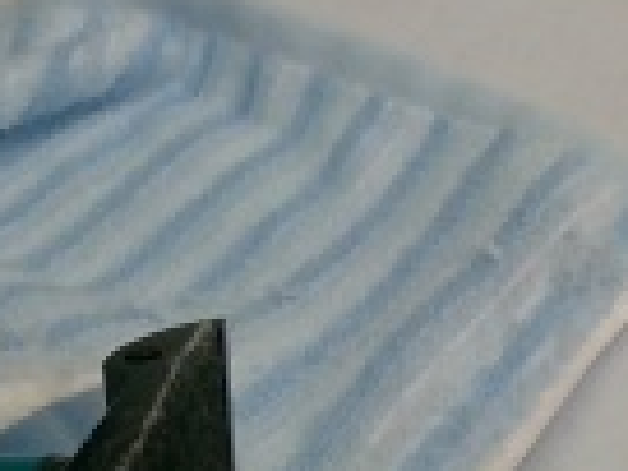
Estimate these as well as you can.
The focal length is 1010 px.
Q1. I'd like the distance from the camera to the surface at (126, 367). Round it.
A1. 4 inches, roughly.

Q2. What's the depth to the surface at (57, 126)? Round it.
A2. Around 11 inches.

Q3. Distance, the surface at (330, 260) to the surface at (380, 43)? Round it.
A3. Roughly 4 inches.

Q4. Need to know the nearer one: the surface at (394, 353) or the surface at (380, 43).
A4. the surface at (394, 353)

Q5. distance the surface at (367, 159) and the surface at (57, 126)
Round it.
A5. Around 3 inches, point to point.

Q6. What's the camera's distance to the surface at (11, 302)? Round it.
A6. About 8 inches from the camera.

